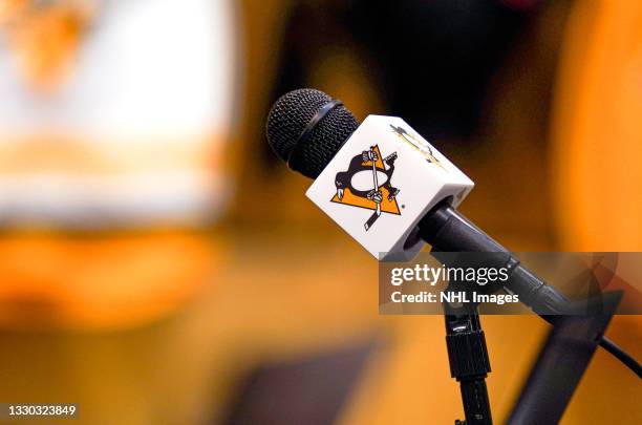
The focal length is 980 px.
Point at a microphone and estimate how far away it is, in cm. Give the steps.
Location: (389, 187)
Edge pixels: (272, 107), (565, 311)
Apparent size = sqrt((565 - 272)**2 + (311 - 107)**2) = 357 px
Actual size ~ 21.7 cm
Distance from the camera = focal length * actual size / apparent size = 980 * 21.7 / 357 = 59.6 cm
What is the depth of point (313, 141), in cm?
61.0
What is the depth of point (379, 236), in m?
0.587
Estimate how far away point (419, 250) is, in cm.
60.0
